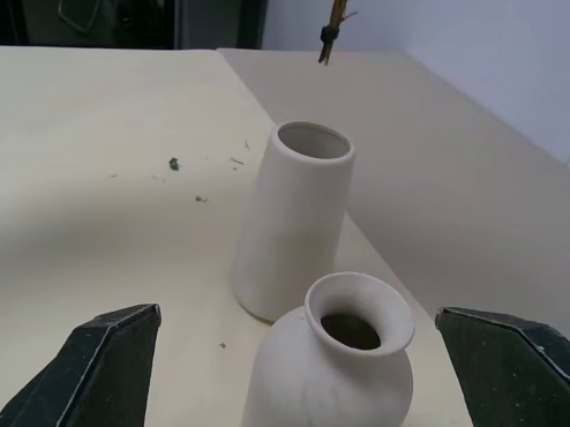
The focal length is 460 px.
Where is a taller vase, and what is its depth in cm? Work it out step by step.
Pixel: (289, 239)
Endpoints: (267, 318), (322, 126)
Apparent size = √((322 − 267)² + (318 − 126)²) = 200 px
True size ≈ 14.4 cm
Distance from the camera = focal length × true size / apparent size = 460 × 14.4 / 200 = 33.1 cm
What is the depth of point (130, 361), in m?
0.083
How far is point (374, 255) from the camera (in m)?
0.439
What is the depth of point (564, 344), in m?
0.072
